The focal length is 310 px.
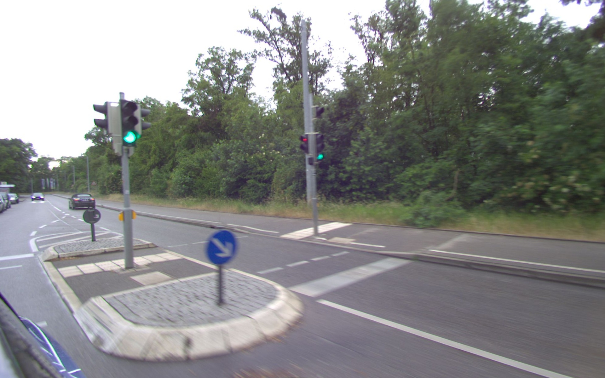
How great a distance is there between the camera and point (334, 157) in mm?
15930

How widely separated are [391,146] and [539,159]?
23.1ft

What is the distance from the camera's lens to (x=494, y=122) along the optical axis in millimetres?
11399

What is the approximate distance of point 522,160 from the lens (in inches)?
400

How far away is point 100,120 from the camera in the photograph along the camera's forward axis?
228 inches

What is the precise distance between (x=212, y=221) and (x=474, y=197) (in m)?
11.3

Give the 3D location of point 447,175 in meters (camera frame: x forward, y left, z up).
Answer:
(13.72, -6.52, 0.52)

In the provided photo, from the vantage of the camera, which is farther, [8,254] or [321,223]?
[321,223]

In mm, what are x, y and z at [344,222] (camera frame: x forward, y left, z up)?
(11684, -1754, -1267)

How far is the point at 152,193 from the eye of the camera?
3528 cm

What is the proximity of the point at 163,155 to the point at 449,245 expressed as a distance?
145 ft

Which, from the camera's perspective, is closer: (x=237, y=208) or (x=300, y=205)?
(x=300, y=205)

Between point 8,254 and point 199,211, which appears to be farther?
point 199,211

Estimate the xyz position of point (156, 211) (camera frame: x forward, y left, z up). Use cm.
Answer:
(2361, 1064, -170)

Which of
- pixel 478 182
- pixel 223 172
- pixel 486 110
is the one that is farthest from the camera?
pixel 223 172

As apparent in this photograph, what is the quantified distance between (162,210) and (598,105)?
946 inches

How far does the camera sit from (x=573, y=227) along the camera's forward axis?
7.56 meters

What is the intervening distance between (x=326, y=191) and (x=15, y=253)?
38.7 feet

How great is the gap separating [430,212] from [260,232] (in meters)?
5.71

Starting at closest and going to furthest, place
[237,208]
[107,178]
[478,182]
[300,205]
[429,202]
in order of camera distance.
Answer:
[429,202]
[478,182]
[300,205]
[237,208]
[107,178]

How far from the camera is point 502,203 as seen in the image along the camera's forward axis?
11.0m

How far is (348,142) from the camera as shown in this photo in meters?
16.5

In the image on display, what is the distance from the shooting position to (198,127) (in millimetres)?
34177
